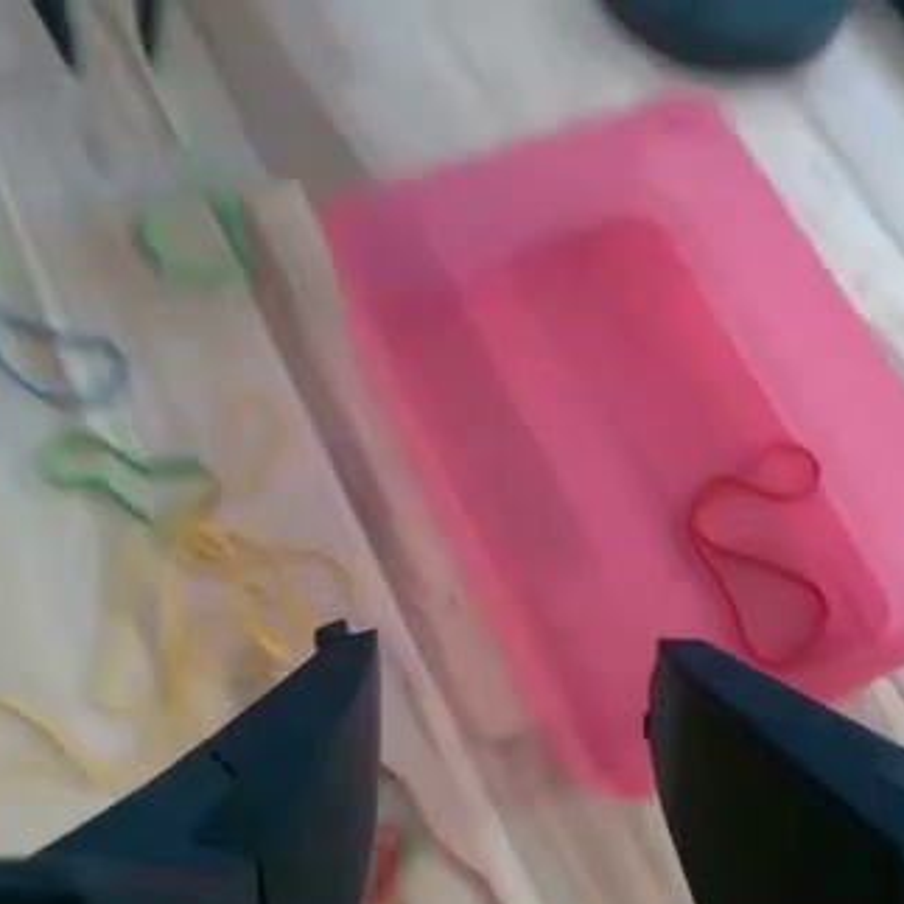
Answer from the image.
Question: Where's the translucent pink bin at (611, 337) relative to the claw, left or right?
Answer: right

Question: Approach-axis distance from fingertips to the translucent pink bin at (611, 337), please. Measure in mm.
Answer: 327

